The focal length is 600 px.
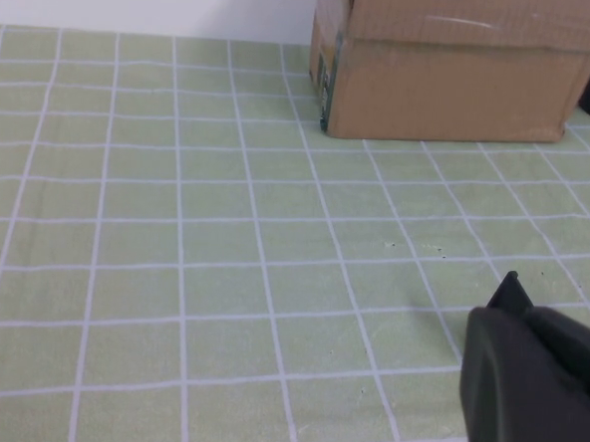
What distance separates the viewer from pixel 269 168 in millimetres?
443

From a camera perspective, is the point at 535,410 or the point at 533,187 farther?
the point at 533,187

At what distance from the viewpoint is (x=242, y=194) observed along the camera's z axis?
0.417m

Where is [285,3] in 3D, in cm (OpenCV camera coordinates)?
(-0.9, -20.1, 56.5)

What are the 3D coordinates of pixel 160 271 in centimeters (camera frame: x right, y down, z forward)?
(-7.9, 3.0, 35.5)

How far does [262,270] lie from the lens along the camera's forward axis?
0.365 m

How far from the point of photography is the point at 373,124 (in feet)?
1.562

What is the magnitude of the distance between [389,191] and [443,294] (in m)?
0.099

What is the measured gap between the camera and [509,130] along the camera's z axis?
1.606 feet

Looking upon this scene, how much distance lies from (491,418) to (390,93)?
0.407 m

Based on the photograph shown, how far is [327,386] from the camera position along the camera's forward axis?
12.13 inches

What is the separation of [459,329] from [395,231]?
0.277ft

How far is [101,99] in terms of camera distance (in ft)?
1.600

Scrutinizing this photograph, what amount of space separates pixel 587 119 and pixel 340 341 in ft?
1.160

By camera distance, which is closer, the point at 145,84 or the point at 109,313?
the point at 109,313

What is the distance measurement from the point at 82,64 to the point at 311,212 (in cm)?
26.0

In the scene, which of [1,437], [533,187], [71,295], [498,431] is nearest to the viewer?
[498,431]

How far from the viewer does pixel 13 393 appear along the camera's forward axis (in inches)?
11.25

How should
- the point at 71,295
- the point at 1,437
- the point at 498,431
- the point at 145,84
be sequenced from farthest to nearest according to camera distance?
the point at 145,84
the point at 71,295
the point at 1,437
the point at 498,431

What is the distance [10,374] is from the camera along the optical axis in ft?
0.963

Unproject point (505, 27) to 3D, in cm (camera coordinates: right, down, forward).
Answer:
(14.5, -13.4, 42.5)

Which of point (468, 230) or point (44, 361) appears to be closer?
point (44, 361)

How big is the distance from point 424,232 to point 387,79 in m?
0.121
